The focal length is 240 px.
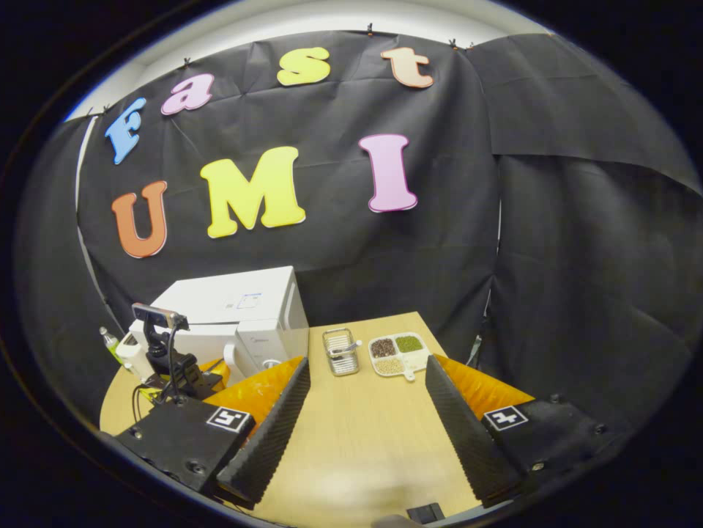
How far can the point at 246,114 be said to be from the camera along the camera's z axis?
0.585 metres

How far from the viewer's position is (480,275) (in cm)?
86.7

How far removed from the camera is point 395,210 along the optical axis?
757 millimetres

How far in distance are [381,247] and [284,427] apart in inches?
29.47

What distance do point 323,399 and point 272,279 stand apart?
1.192 ft

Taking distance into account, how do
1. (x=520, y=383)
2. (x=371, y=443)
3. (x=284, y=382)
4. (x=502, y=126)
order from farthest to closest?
(x=520, y=383)
(x=502, y=126)
(x=371, y=443)
(x=284, y=382)

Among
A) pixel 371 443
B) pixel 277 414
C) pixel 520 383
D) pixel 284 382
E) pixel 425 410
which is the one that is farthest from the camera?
pixel 520 383

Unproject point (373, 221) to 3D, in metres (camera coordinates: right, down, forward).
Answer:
(0.071, -0.162, 0.763)

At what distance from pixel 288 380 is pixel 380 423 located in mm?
416

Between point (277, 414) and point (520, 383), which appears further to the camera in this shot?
point (520, 383)

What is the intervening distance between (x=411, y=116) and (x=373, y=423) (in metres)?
0.999

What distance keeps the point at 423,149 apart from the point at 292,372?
80.5 cm

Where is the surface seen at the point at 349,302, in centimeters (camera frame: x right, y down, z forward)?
(-0.7, 16.4, 86.4)

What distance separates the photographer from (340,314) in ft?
2.883

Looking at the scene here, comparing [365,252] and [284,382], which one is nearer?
[284,382]

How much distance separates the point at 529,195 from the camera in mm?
572

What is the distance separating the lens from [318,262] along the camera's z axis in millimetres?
798

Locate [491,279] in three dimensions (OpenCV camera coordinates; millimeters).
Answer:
(606, 74, 877)

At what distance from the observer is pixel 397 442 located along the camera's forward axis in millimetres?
325

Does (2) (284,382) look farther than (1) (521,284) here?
No

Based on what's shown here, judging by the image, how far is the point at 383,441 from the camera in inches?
13.09

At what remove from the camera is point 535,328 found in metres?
0.609

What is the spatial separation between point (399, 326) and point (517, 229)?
0.574m
